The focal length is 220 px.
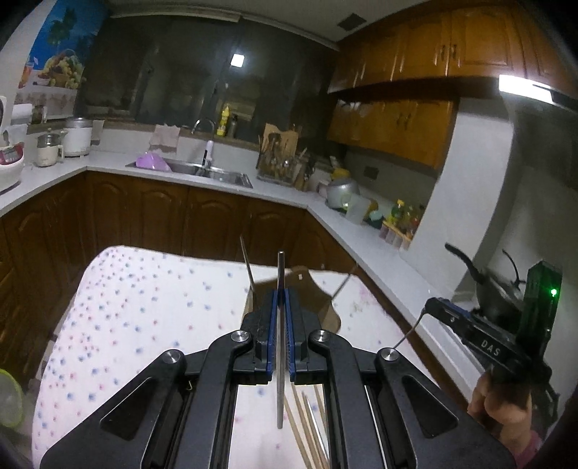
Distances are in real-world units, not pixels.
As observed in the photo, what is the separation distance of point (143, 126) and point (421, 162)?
1874 millimetres

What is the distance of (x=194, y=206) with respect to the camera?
1.205 meters

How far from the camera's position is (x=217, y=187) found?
118.4 cm

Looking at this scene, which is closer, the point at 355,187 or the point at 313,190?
the point at 355,187

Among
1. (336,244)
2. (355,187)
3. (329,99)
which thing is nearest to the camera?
(336,244)

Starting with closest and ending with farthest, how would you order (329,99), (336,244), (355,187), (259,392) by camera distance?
(259,392)
(336,244)
(355,187)
(329,99)

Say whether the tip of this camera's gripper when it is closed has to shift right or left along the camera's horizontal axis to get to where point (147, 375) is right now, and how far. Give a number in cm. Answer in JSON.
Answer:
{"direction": "left", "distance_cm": 4.0}

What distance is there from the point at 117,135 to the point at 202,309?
1.729 metres

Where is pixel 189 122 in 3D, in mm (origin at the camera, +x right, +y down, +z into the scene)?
(-729, -943, 1565)

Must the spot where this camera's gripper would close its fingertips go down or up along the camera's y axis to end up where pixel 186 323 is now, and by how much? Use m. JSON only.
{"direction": "down", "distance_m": 0.133}

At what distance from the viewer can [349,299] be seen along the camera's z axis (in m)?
0.613

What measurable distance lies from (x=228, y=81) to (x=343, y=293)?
1.809m

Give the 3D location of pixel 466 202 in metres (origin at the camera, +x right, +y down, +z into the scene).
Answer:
(0.764, -0.141, 0.653)

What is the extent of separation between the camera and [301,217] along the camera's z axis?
139.2 centimetres

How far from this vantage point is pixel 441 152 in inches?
29.25

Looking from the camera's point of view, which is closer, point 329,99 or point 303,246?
point 303,246

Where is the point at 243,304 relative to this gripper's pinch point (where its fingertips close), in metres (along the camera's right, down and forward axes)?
(-0.079, 0.118, 0.353)

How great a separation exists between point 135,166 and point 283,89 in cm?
134.5

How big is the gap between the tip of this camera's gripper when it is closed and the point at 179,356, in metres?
0.076

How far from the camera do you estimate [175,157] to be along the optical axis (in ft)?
4.997

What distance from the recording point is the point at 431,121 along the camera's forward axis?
782mm

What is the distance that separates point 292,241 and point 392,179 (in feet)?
2.744

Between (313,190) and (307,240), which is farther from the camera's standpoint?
(313,190)

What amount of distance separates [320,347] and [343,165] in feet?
6.685

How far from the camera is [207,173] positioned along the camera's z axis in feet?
4.697

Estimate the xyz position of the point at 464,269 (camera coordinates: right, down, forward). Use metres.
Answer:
(0.723, 0.127, 0.633)

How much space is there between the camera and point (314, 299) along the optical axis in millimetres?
362
